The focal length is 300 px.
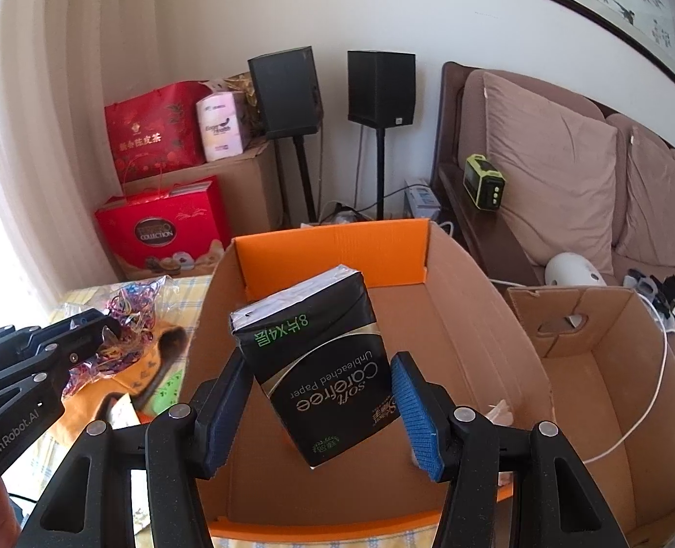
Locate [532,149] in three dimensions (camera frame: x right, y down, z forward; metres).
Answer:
(0.524, -0.330, 0.625)

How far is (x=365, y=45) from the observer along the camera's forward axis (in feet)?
2.410

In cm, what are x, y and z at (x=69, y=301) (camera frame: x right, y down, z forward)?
(-49.2, 4.9, 38.6)

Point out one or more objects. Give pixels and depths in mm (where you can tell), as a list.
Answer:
- white cable (656, 392)
- black tissue pack (324, 366): 104 mm

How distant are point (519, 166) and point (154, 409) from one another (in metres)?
0.869

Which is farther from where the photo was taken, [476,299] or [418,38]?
[418,38]

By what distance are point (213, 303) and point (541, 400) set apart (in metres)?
0.289

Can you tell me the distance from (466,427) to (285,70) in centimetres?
72.1

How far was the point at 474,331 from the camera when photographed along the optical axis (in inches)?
10.80

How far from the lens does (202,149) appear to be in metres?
0.624

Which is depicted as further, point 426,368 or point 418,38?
point 418,38

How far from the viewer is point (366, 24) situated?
0.686 meters

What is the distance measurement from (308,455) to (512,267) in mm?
464

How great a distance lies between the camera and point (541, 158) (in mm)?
625

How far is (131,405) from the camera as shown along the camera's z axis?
21.5 cm

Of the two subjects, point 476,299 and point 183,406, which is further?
point 476,299

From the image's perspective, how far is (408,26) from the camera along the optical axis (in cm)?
68.0

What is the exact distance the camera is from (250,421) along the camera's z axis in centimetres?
24.7
